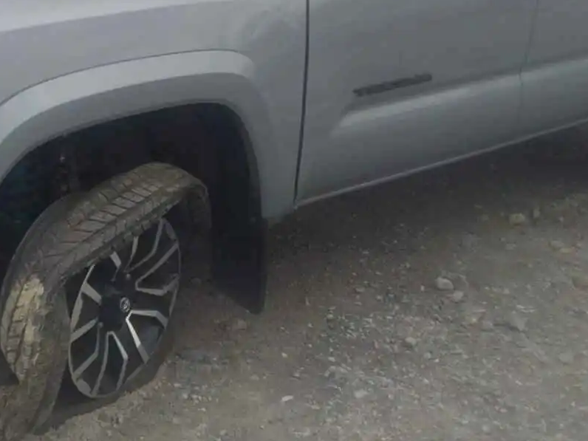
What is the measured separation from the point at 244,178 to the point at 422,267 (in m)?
1.35

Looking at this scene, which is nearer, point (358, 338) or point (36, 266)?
point (36, 266)

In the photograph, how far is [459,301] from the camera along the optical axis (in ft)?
13.5

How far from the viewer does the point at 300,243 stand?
440 centimetres

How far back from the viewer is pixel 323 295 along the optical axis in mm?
4031

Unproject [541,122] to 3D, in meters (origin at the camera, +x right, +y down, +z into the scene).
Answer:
(0.94, -0.38, 4.28)

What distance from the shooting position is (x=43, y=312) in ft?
8.99

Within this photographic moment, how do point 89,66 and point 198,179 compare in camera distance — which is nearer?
point 89,66

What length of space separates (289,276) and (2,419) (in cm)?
147

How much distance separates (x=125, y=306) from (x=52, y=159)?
496 mm

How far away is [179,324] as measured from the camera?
12.2 feet

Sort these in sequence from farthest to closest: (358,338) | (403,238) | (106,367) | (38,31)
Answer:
1. (403,238)
2. (358,338)
3. (106,367)
4. (38,31)

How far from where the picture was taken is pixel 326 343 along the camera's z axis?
12.2 ft

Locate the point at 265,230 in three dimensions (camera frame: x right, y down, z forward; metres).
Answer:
(-0.09, 0.03, 3.32)

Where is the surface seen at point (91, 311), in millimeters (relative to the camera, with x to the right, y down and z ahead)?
(-566, 254, 3007)

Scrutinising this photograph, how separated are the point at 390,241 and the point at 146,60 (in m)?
1.98

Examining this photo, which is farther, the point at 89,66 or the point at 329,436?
the point at 329,436

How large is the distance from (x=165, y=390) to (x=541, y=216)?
7.58 ft

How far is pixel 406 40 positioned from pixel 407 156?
42 cm

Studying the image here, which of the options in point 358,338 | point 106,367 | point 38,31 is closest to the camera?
point 38,31

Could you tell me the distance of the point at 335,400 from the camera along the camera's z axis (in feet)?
11.2

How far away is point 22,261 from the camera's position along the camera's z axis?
2.80 meters

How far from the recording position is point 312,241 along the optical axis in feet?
14.5
